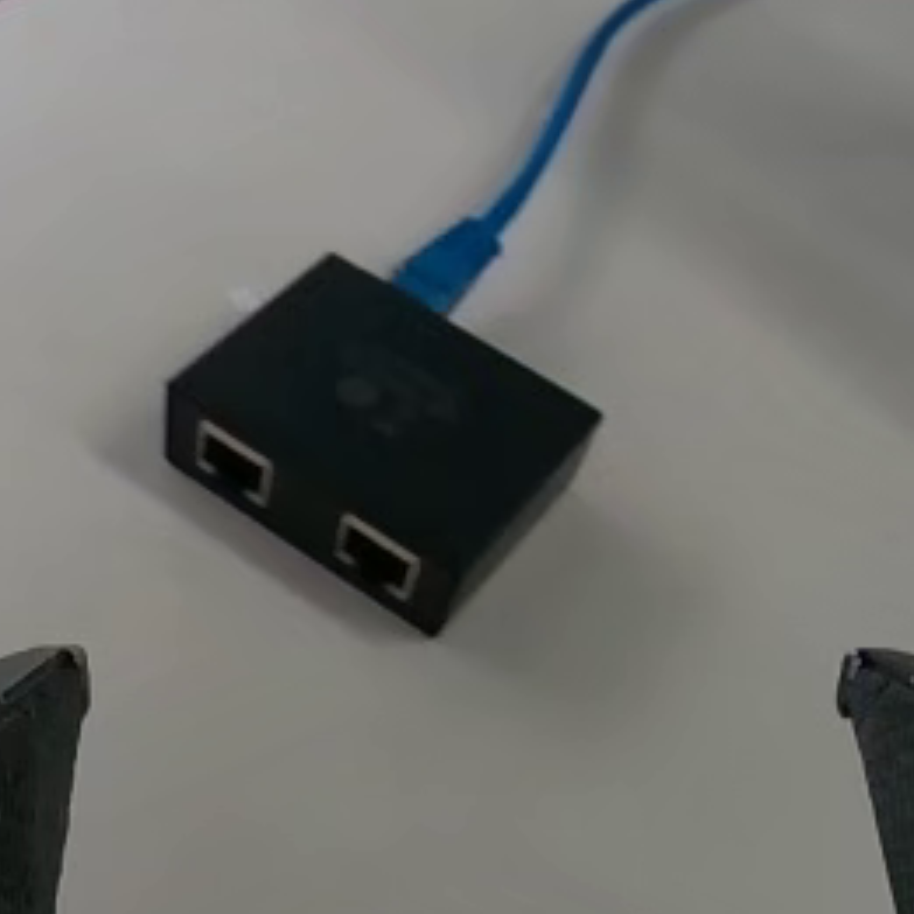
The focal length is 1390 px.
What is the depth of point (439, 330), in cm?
22.0
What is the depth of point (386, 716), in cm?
19.5
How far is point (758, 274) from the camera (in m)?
0.262
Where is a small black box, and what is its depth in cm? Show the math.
Pixel: (348, 418)
Edges: (228, 335), (526, 531)
Span in the image = √((526 − 228)² + (531 − 335)²) = 357 px
True span ≈ 5.5 cm
Depth = focal length × true span / span in the image = 1390 × 5.5 / 357 = 21.4 cm
